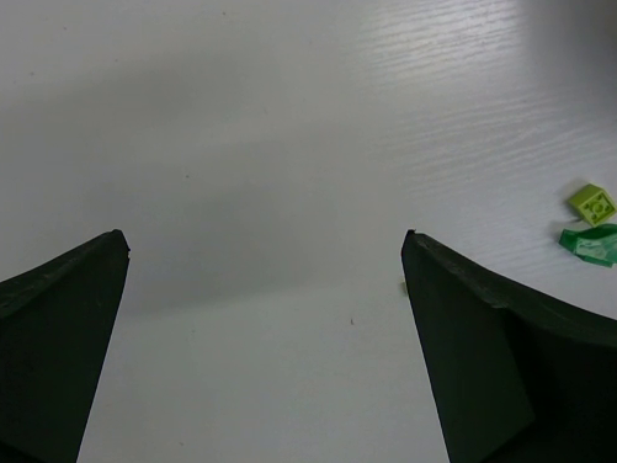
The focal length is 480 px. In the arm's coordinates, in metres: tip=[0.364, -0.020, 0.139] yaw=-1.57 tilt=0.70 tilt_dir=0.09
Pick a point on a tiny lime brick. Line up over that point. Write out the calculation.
Tiny lime brick: pixel (592, 203)
Where the gripper would land: (288, 176)
Gap right in the picture: about 0.167 m
Gap up in the picture: about -0.014 m
Picture right, in the arm's axes = (cos(yaw), sin(yaw)) = (cos(-1.57), sin(-1.57)) = (0.001, -1.000)
Picture up, in the arm's axes = (-sin(yaw), cos(yaw)) = (1.000, 0.001)
Move = gap right * picture right + gap up * picture up = 0.167 * (0.001, -1.000) + (-0.014) * (1.000, 0.001) = (-0.014, -0.167) m
Goal = tip + move = (0.364, -0.020) + (-0.014, -0.167) = (0.350, -0.187) m
Length of the move = sqrt((-0.014)^2 + (-0.167)^2) = 0.168 m
Lined up before the move (within 0.02 m)? 0.168 >= 0.02, so no
